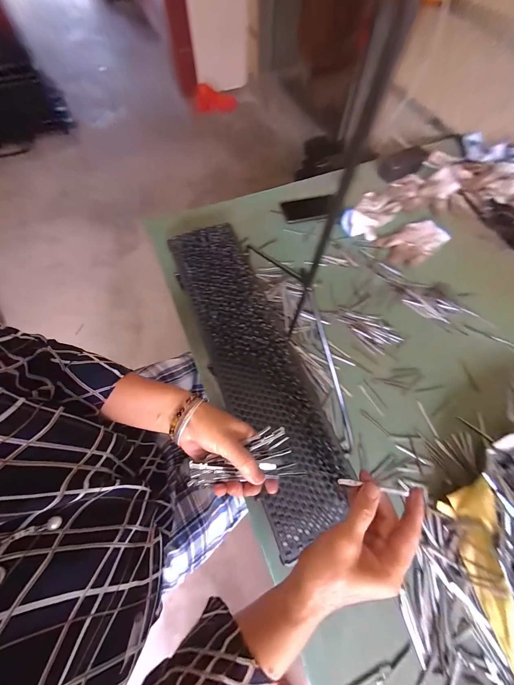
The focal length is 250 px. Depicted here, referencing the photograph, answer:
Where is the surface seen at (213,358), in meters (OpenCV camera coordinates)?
(-0.077, 0.028, 0.434)

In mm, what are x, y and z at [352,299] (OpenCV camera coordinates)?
(221, -99, 571)

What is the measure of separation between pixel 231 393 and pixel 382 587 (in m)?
0.28

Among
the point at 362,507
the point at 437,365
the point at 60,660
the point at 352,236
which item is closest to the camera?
the point at 60,660

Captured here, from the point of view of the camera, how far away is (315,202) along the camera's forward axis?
67.1 cm

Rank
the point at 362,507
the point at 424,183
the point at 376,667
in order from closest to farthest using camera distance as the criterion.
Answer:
the point at 362,507 → the point at 376,667 → the point at 424,183

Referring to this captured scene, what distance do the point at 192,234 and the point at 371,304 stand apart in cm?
42.6

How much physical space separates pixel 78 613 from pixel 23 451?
0.435ft

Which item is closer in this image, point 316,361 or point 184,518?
point 184,518

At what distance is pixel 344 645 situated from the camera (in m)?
0.36

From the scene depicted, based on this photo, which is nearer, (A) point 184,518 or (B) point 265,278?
(A) point 184,518

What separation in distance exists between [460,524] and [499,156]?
968 mm

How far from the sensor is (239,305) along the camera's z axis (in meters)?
0.46

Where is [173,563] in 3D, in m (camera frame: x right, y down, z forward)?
(-0.130, 0.344, 0.386)

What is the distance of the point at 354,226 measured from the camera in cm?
63.5

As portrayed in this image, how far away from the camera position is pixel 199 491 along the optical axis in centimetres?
43.3

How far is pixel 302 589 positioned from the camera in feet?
0.75

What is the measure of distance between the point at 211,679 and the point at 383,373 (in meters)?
0.48

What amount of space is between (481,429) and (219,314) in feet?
1.77

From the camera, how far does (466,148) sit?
80.2cm

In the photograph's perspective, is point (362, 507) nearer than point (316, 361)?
Yes

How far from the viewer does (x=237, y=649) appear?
0.755 feet

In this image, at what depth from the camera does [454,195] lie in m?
0.69
